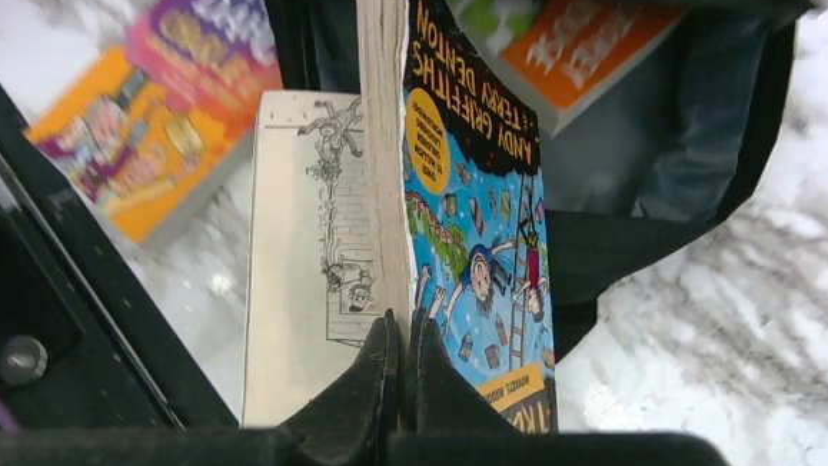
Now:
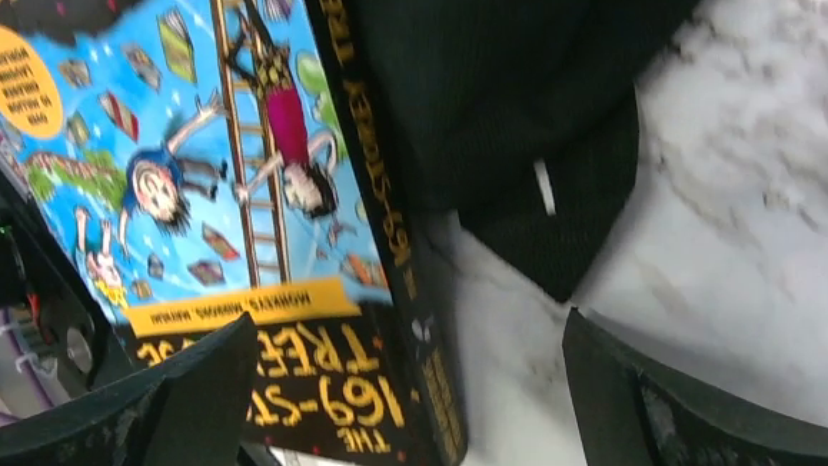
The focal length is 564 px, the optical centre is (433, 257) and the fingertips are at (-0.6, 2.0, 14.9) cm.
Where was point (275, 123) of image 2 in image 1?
[530, 264]
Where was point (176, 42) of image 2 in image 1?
[506, 203]
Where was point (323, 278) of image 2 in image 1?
[534, 362]
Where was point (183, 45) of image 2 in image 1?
[508, 206]
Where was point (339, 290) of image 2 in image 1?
[539, 371]
